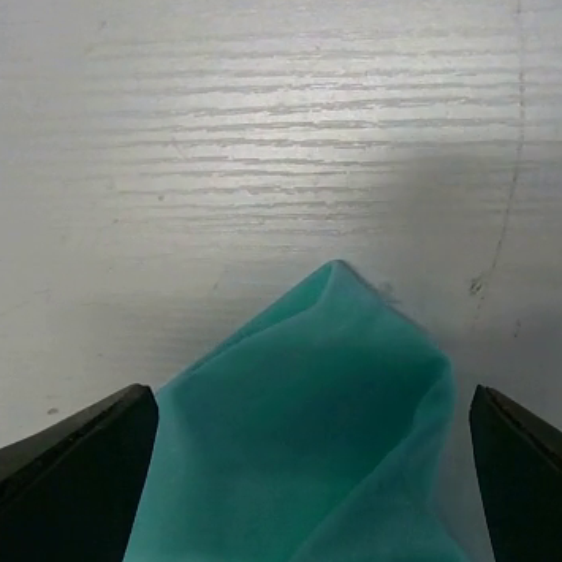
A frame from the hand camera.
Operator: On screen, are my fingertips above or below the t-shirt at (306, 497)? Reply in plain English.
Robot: The fingertips appear above the t-shirt at (306, 497) in the image.
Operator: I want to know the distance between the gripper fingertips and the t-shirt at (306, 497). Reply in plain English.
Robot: The t-shirt at (306, 497) sits 2.8 cm from the gripper's fingertips.
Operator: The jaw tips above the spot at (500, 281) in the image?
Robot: No.
